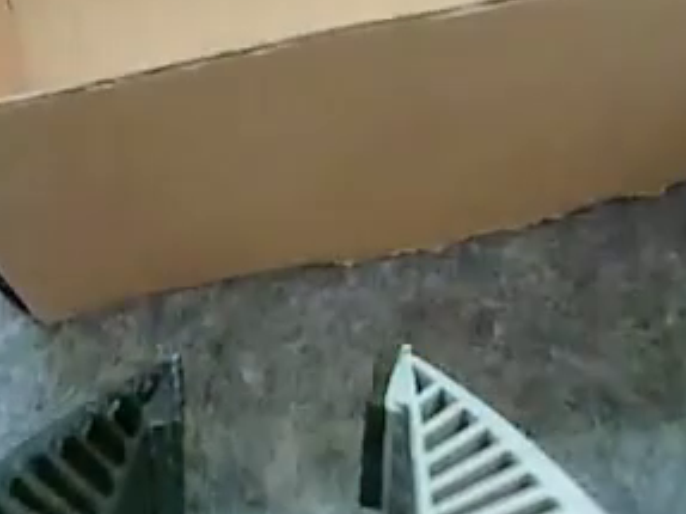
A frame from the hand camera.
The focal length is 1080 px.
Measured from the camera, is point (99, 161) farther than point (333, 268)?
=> No.
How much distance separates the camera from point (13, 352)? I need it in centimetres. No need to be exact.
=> 16 centimeters from the camera.
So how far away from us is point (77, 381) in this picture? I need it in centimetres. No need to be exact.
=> 16 centimeters or so.
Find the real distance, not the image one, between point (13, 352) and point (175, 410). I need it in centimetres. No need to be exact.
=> approx 6 centimeters
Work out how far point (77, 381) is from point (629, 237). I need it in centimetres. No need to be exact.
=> Somewhere around 9 centimeters.
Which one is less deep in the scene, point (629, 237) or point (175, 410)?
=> That's point (175, 410).
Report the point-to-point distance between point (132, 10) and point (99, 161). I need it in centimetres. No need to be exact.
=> About 7 centimeters apart.
